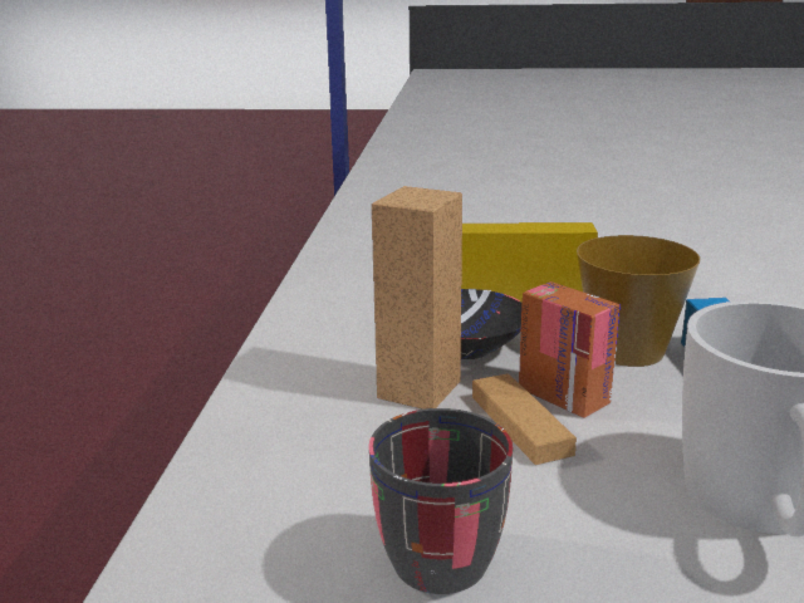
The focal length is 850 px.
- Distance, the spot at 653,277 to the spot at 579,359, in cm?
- 9 centimeters
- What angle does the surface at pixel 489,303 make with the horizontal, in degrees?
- 53°
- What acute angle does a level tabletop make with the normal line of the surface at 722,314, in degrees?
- 1°
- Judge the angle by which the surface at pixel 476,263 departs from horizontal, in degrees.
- 90°
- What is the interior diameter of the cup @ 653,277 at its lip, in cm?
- 8 centimeters
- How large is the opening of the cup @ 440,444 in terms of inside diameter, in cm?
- 6 centimeters
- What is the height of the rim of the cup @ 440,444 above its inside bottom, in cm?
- 7 centimeters
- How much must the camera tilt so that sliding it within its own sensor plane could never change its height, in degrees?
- 67°
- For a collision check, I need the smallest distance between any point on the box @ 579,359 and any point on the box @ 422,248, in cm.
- 4 centimeters
